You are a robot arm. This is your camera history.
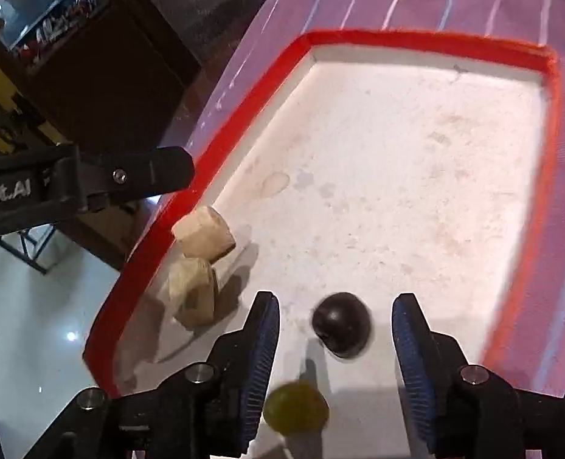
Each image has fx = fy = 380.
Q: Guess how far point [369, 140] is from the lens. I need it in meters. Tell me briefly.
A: Looking through the camera, point [369, 140] is about 0.227 metres away.
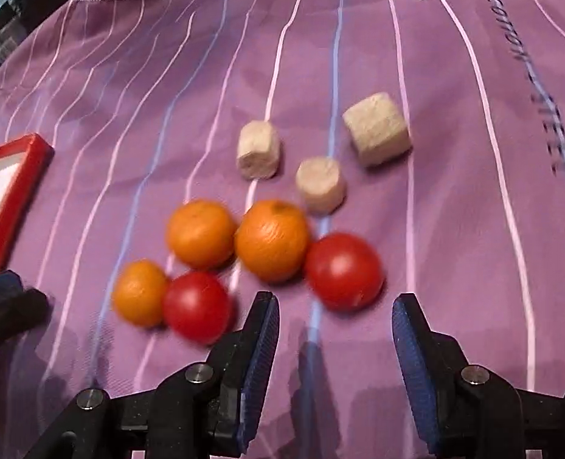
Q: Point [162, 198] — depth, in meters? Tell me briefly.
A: The camera's distance to point [162, 198] comes out to 0.227 metres.
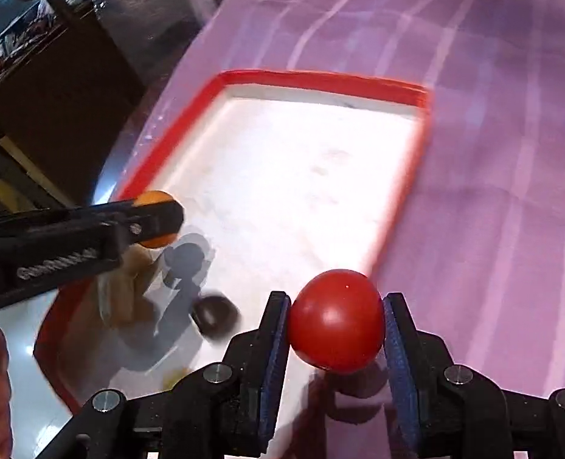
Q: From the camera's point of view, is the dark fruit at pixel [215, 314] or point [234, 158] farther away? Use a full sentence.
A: Between the dark fruit at pixel [215, 314] and point [234, 158], the one that lies farther from the camera is point [234, 158].
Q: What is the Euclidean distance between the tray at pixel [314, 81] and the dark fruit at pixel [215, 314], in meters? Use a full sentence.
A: The Euclidean distance from the tray at pixel [314, 81] to the dark fruit at pixel [215, 314] measures 0.195 metres.
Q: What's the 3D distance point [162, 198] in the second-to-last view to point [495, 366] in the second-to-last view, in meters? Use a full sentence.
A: A string stretched from point [162, 198] in the second-to-last view to point [495, 366] in the second-to-last view would measure 0.202 metres.
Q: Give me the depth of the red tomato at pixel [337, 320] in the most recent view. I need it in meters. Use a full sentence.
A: The range from the camera to the red tomato at pixel [337, 320] in the most recent view is 0.105 metres.
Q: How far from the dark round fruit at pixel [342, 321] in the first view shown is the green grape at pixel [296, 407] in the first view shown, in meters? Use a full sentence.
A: Taking depth into account, the green grape at pixel [296, 407] in the first view shown and the dark round fruit at pixel [342, 321] in the first view shown are 0.043 metres apart.
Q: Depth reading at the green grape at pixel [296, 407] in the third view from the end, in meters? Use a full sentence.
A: Along the camera's viewing axis, the green grape at pixel [296, 407] in the third view from the end is 0.144 metres out.
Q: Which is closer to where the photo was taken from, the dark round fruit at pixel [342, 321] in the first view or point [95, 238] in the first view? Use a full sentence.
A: The dark round fruit at pixel [342, 321] in the first view and point [95, 238] in the first view differ in depth, and the closer of them is the dark round fruit at pixel [342, 321] in the first view.
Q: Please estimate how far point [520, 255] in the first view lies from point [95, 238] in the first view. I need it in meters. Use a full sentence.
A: Point [520, 255] in the first view and point [95, 238] in the first view sit about 1.394 metres from each other.
